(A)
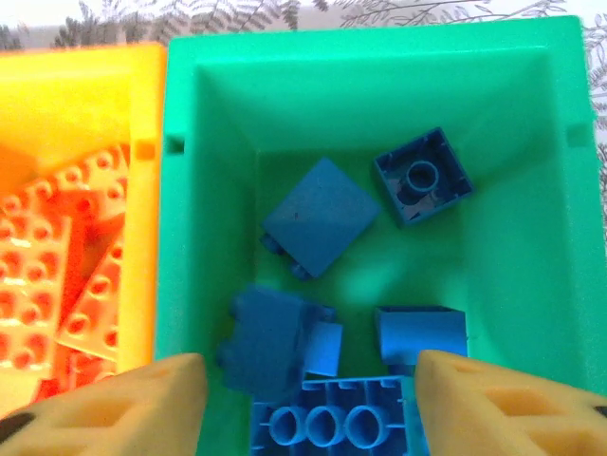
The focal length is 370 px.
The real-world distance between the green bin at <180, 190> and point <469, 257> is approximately 0.126 metres.
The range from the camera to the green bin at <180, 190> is 0.106 metres.
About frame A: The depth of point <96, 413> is 0.071 metres.
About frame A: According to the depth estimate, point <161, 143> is 0.110 metres from the camera.
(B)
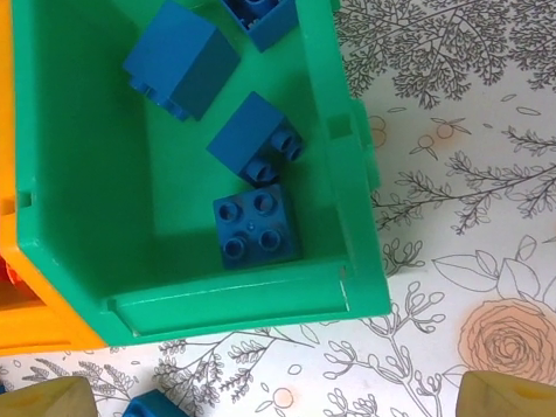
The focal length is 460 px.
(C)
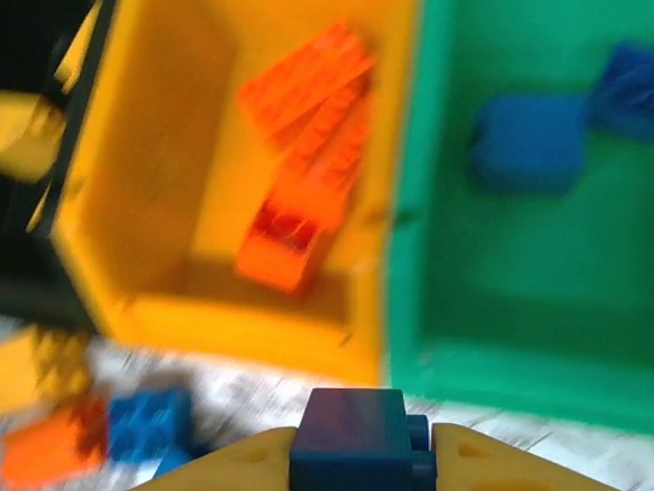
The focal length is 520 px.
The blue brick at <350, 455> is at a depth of 0.072 metres.
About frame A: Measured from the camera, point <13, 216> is 0.170 metres away.
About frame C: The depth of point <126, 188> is 0.214 metres.
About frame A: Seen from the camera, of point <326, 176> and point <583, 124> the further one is point <326, 176>.
